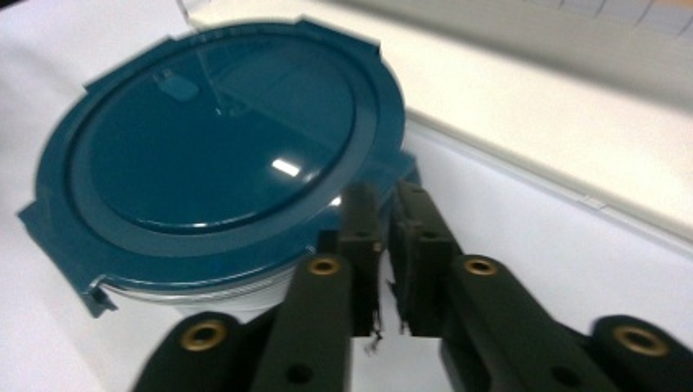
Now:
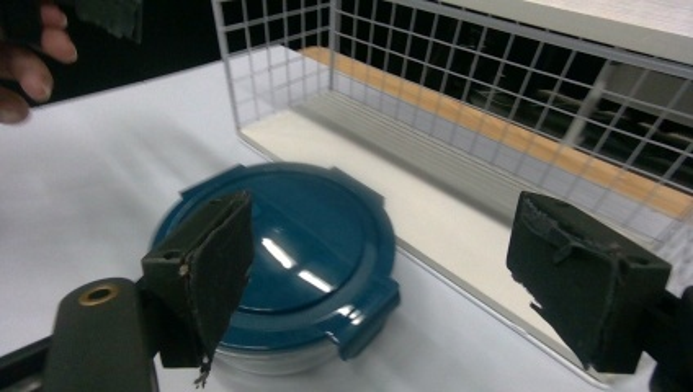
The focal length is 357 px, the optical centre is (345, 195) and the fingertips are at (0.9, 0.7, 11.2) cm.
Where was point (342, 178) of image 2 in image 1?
[313, 31]
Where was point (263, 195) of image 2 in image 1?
[202, 71]
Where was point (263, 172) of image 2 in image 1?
[201, 42]
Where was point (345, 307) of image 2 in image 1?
[337, 201]
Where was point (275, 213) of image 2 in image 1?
[220, 92]
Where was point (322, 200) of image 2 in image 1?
[289, 62]
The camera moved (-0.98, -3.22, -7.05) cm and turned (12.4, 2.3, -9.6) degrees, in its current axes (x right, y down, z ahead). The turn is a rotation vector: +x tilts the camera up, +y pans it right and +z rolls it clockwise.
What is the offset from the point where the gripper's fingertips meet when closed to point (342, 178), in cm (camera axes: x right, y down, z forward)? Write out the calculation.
Match in image 1: (313, 31)
Lens distortion: small
With the camera's turn undone = (313, 31) rotated by (-12.4, -2.3, 9.6) degrees = (321, 113)
Disparity in y = 113 − 178 = -65 px
Pixels from centre = 113 − 195 = -82 px
Depth = (focal length × move down − pixels from centre × move ahead) ÷ disparity = (357 × (-3.22) − (-82) × (-7.05)) ÷ (-65) = (-1149.54 − 578.1) ÷ (-65) = -1727.64 ÷ (-65) = 26.6 cm
Right of the camera = (x − centre x) × depth ÷ focal length = (342 − 345) × 26.6 ÷ 357 = -0.2 cm
Down from the camera = (y − centre y) × depth ÷ focal length = (178 − 195) × 26.6 ÷ 357 = -1.3 cm
Offset = (right, down, depth) − fingertips = (-0.2, -1.3, 26.6) − (0.9, 0.7, 11.2) = (-1.1, -2.0, 15.4) cm
Between the fingers? no
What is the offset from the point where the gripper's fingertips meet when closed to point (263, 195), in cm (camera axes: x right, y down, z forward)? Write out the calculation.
Match in image 1: (202, 71)
Lens distortion: small
With the camera's turn undone = (202, 71) rotated by (-12.4, -2.3, 9.6) degrees = (209, 129)
Disparity in y = 129 − 195 = -66 px
Pixels from centre = 129 − 195 = -66 px
Depth = (focal length × move down − pixels from centre × move ahead) ÷ disparity = (357 × (-3.22) − (-66) × (-7.05)) ÷ (-66) = (-1149.54 − 465.3) ÷ (-66) = -1614.84 ÷ (-66) = 24.5 cm
Right of the camera = (x − centre x) × depth ÷ focal length = (263 − 345) × 24.5 ÷ 357 = -5.6 cm
Down from the camera = (y − centre y) × depth ÷ focal length = (195 − 195) × 24.5 ÷ 357 = 0.0 cm
Offset = (right, down, depth) − fingertips = (-5.6, 0.0, 24.5) − (0.9, 0.7, 11.2) = (-6.5, -0.7, 13.3) cm
Between the fingers? no
